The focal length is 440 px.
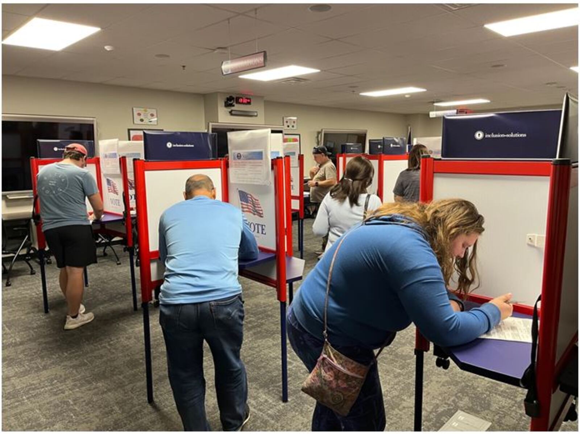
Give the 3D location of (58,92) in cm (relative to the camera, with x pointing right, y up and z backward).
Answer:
(-323, 174, -611)

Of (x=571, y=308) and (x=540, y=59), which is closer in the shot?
(x=571, y=308)

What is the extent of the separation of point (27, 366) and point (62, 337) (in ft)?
1.45

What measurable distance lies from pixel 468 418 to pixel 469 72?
203 inches

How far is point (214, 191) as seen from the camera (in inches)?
91.0

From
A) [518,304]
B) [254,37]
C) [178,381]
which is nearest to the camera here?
[518,304]

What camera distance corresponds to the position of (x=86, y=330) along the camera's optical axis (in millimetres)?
3377

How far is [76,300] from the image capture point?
3.39 meters

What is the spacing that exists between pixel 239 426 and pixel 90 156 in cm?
422

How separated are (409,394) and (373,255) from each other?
62.2 inches

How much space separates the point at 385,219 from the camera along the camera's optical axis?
1.26 m

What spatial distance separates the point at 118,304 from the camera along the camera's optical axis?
3.89 metres

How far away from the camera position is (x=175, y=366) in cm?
189

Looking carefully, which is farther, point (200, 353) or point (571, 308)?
point (200, 353)

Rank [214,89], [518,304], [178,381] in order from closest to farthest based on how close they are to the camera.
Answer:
[518,304], [178,381], [214,89]

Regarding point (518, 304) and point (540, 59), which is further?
point (540, 59)

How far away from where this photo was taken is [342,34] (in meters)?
4.05

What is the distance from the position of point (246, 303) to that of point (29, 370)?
170 centimetres

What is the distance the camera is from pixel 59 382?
2615mm

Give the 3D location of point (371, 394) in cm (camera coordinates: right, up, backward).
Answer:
(26, -57, -140)

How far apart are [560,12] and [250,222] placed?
307 centimetres

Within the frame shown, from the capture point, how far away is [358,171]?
2.96m

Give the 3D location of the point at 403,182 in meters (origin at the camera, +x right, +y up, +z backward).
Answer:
(1.04, 0.32, -4.00)
